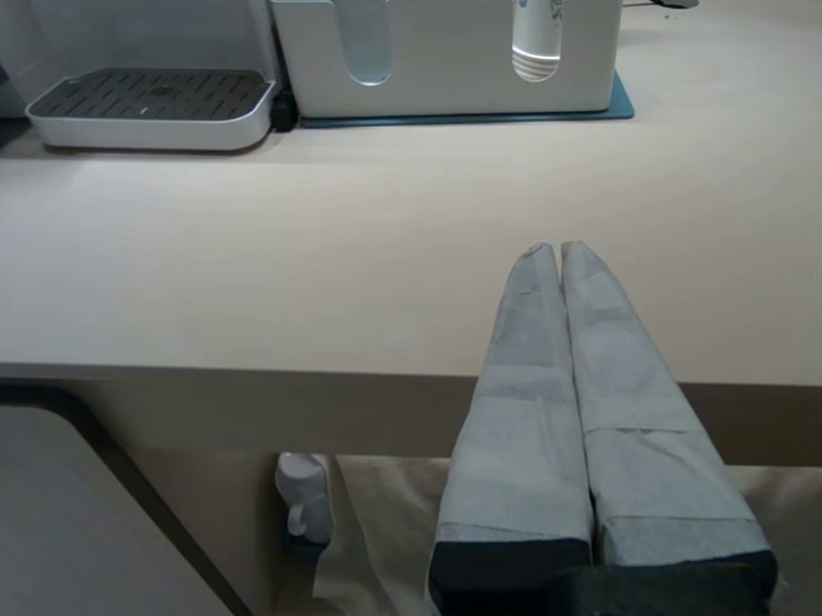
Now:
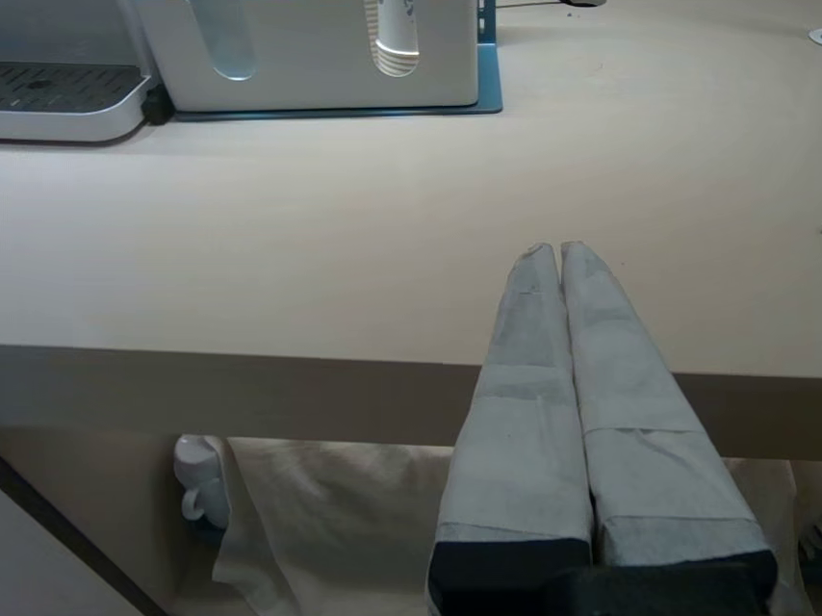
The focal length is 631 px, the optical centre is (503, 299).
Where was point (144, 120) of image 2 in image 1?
[271, 127]
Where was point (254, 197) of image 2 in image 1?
[409, 207]
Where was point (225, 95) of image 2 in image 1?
[354, 101]
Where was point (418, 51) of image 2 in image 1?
[559, 55]
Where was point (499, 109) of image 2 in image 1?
[630, 114]
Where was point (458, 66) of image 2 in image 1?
[595, 71]
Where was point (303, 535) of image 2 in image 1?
[405, 549]
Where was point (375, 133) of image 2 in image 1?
[512, 139]
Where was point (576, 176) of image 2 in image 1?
[731, 184]
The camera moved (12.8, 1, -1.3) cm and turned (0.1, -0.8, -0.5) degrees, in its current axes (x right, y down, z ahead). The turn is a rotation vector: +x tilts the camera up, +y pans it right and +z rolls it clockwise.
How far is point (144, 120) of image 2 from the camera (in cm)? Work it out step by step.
Same point in image 1: (271, 127)
Lens distortion: small
Corrected for the turn = (271, 127) rotated by (-0.1, 0.8, 0.5) degrees = (283, 127)
Shift in x = 283 − 144 = 139 px
Pixels from centre = 283 − 503 = -220 px
Depth = (focal length × move right − pixels from centre × move ahead) / shift = (631 × 12.8 − (-220) × (-1.3)) / 139 = (8076.8 − 286) / 139 = 7790.8 / 139 = 56.0 cm
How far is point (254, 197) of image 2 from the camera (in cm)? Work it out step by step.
Same point in image 1: (409, 207)
Lens distortion: small
Corrected for the turn = (409, 207) rotated by (-0.1, 0.8, 0.5) degrees = (419, 208)
Shift in x = 419 − 254 = 165 px
Pixels from centre = 419 − 503 = -84 px
Depth = (focal length × move right − pixels from centre × move ahead) / shift = (631 × 12.8 − (-84) × (-1.3)) / 165 = (8076.8 − 109.2) / 165 = 7967.6 / 165 = 48.3 cm
